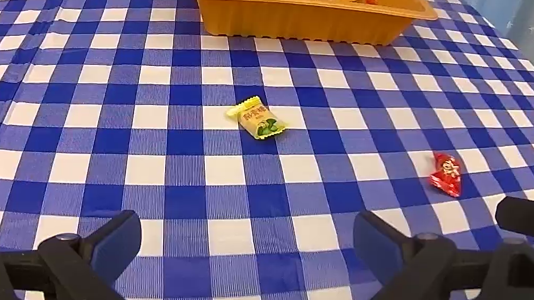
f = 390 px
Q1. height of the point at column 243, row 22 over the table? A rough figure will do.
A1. It's 2 cm up.

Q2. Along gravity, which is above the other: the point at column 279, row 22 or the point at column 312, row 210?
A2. It's the point at column 279, row 22.

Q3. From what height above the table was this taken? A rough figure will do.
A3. It's 22 cm up.

